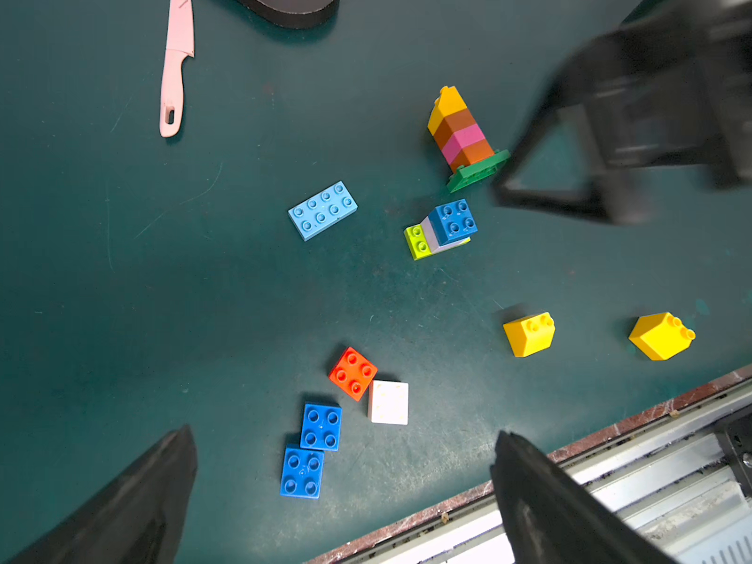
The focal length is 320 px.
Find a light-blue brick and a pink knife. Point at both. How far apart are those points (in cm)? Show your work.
Light-blue brick: at (329, 206), depth ≈ 31.2 cm
Pink knife: at (179, 43), depth ≈ 33.9 cm
Offset across the image ≈ 23.5 cm
Depth offset = 33.9 - 31.2 = 2.7 cm
Distance = √(offset across the image² + depth offset²) = √(23.5² + 2.7²) = 23.7 cm
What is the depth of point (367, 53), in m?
0.370
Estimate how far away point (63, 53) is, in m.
0.323
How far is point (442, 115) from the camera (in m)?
0.328
